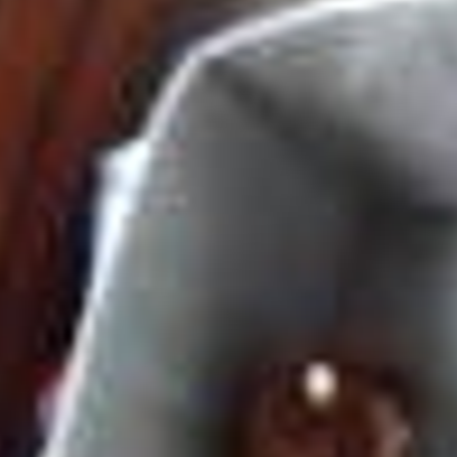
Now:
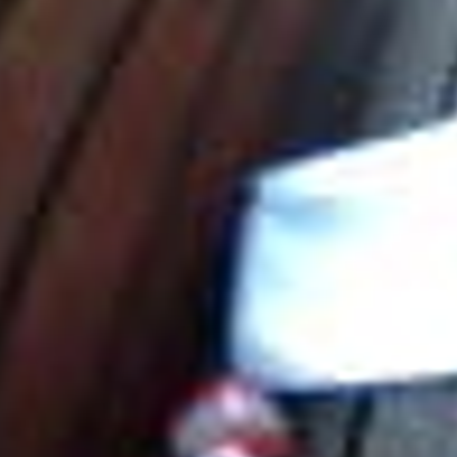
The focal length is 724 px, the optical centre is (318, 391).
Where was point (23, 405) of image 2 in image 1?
out of view
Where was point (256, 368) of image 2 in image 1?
hidden
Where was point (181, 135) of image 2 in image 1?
[33, 131]
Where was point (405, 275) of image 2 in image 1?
hidden
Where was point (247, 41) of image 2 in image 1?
[95, 32]
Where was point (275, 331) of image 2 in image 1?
hidden
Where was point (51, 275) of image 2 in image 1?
out of view
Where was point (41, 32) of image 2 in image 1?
out of view
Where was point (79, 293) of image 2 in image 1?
out of view
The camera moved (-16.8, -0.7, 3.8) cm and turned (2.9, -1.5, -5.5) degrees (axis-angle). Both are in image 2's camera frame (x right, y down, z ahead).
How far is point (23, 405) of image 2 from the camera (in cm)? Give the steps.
In image 1: out of view, so can't triangulate
Estimated depth ~ 86.1 cm
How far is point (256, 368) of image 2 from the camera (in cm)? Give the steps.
In image 1: hidden, so can't triangulate
Estimated depth ~ 96.5 cm
